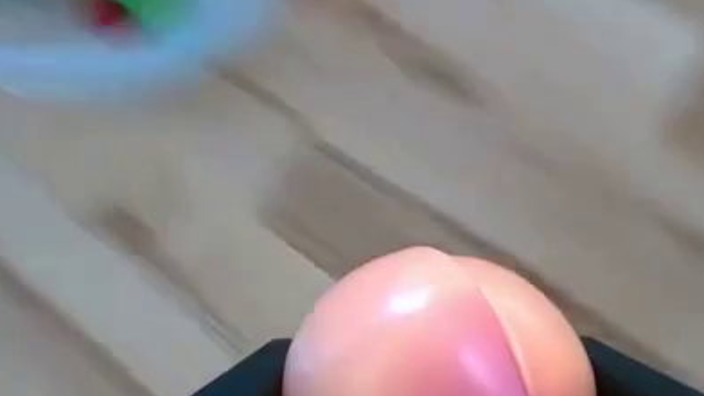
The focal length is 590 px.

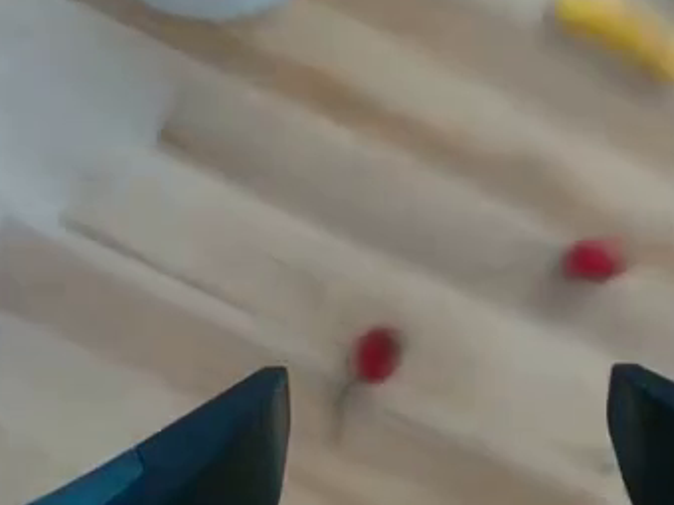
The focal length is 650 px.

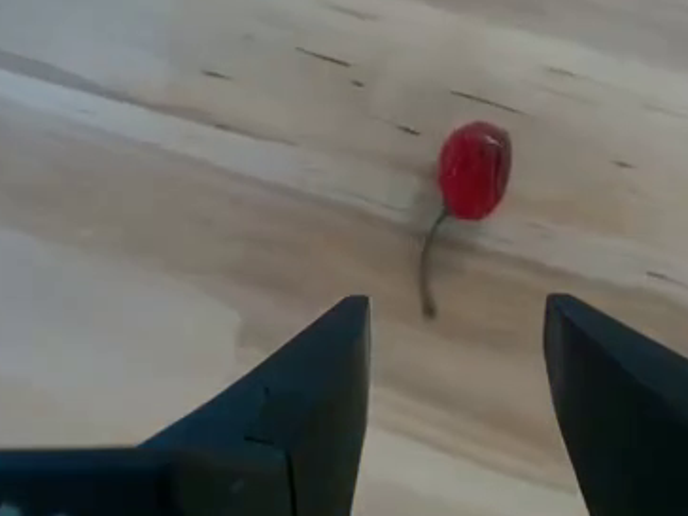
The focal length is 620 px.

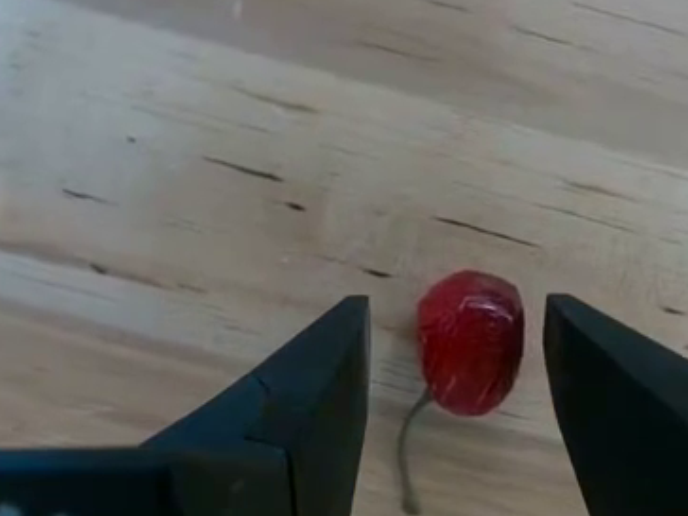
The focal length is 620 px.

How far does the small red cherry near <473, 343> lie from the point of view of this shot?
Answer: 103 millimeters
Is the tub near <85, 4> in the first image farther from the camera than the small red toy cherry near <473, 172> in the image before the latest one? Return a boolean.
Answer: true
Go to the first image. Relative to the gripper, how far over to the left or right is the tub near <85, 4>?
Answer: 136 millimeters to the left
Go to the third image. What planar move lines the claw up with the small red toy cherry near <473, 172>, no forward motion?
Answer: 6 millimeters to the right, 13 millimeters up
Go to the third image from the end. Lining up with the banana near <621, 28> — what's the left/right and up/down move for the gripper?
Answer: 93 millimeters to the right, 62 millimeters up
